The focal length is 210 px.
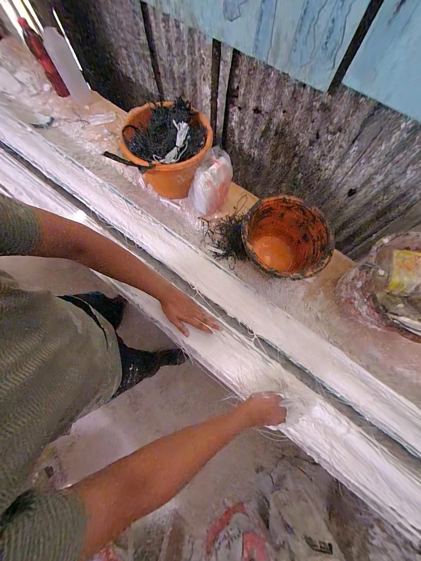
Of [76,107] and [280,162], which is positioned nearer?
[76,107]

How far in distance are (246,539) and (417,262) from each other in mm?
1345

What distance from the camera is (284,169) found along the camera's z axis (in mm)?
1161

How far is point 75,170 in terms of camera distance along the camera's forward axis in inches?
29.65

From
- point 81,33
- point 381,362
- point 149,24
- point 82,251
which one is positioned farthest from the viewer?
point 81,33

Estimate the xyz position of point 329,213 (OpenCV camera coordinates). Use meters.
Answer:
(0.675, -0.381, 1.171)

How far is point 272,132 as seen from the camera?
1.048 m

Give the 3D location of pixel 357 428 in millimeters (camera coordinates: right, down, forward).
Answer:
(397, 401, 555)

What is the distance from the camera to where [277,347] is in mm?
605

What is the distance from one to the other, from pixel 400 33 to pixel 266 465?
1.886 meters

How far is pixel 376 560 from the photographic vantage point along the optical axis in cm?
80.3

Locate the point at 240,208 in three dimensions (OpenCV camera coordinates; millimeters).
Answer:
(116, -275, 789)

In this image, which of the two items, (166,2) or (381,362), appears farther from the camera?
(166,2)

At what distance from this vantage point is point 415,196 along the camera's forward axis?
877 millimetres

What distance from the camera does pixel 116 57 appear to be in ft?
4.313

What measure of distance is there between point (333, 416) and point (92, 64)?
2337mm

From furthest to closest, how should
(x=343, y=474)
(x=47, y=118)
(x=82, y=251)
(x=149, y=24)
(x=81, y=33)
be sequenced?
(x=81, y=33)
(x=149, y=24)
(x=47, y=118)
(x=343, y=474)
(x=82, y=251)

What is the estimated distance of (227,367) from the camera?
0.588 m

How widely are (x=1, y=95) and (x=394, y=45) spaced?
147.1 cm

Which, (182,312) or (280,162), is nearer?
(182,312)

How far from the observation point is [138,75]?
1367 mm

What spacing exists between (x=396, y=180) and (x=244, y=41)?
0.858m

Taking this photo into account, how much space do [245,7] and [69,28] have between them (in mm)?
1234
